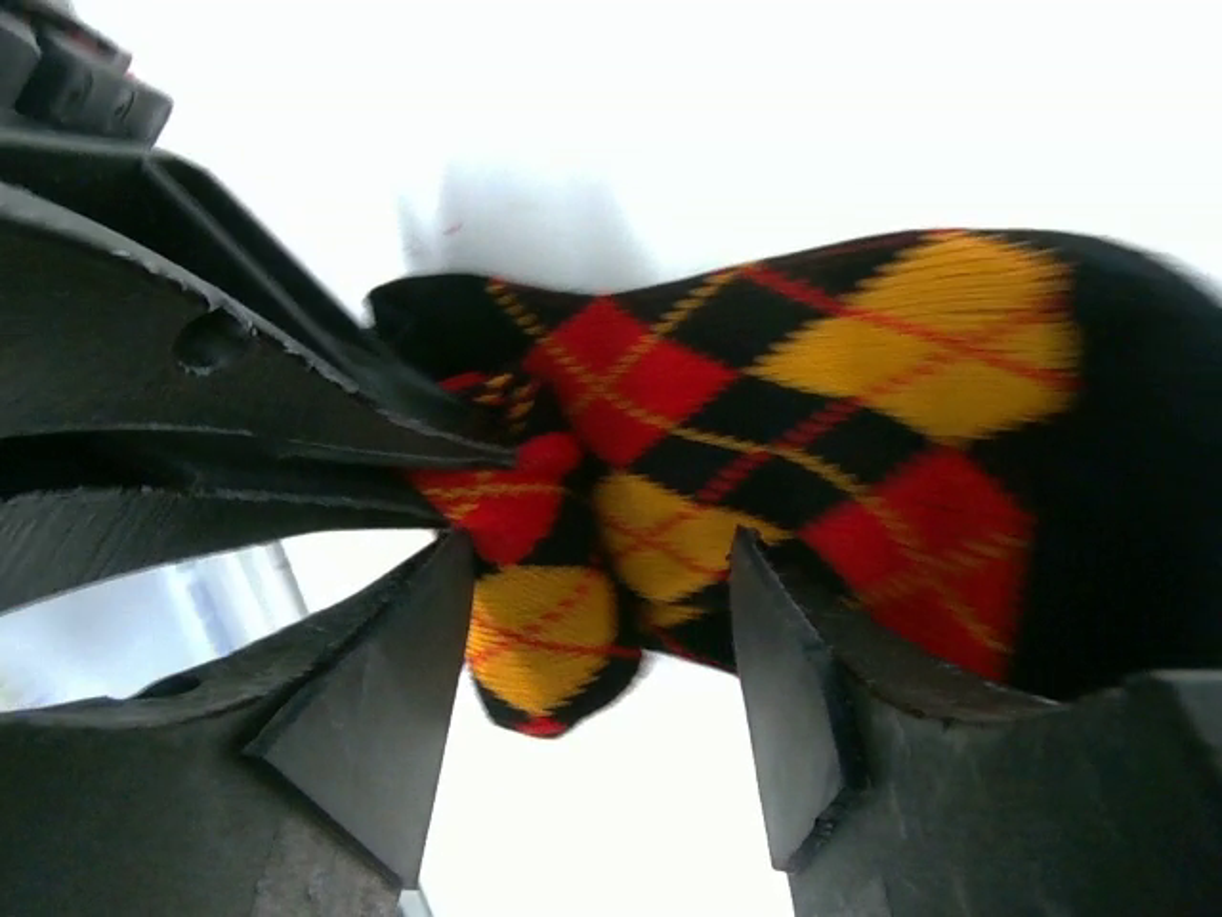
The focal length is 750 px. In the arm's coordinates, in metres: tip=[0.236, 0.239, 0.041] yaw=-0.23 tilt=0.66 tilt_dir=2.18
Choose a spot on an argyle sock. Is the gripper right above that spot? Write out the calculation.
Argyle sock: pixel (965, 425)
Where the gripper would land: (636, 515)
Gap right in the image: about 0.059 m
Gap up in the image: about 0.032 m
Image right, in the arm's axes = (cos(yaw), sin(yaw)) = (cos(-0.23), sin(-0.23)) = (0.974, -0.228)
Image up, in the arm's axes = (-sin(yaw), cos(yaw)) = (0.228, 0.974)
Move = gap right * image right + gap up * image up = 0.059 * (0.974, -0.228) + 0.032 * (0.228, 0.974) = (0.065, 0.018) m
Goal = tip + move = (0.236, 0.239) + (0.065, 0.018) = (0.301, 0.257) m
Length of the move = sqrt(0.065^2 + 0.018^2) = 0.067 m
Lined up (within 0.02 m)? 0.067 >= 0.02, so no
